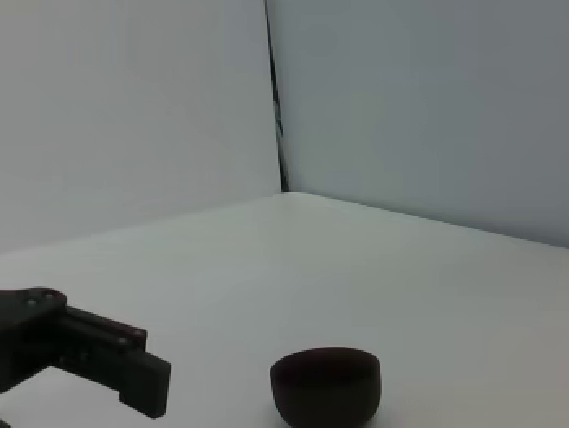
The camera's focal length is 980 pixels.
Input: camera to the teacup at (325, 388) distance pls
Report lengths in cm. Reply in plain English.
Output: 43.7 cm, roughly.
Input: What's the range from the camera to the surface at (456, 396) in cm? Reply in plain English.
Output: 49.7 cm or so.
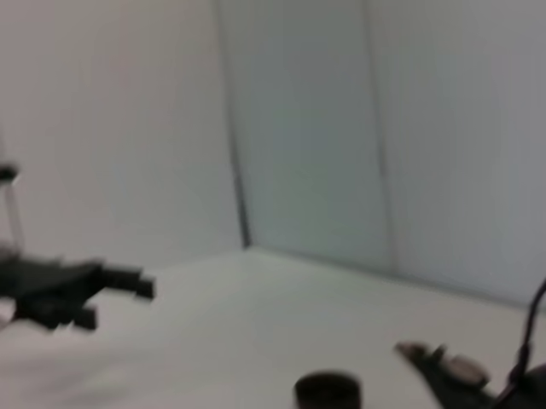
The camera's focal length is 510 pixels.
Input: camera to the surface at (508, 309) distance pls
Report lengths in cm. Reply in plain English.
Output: 56.4 cm, roughly.
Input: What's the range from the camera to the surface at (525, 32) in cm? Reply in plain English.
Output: 54.0 cm or so.
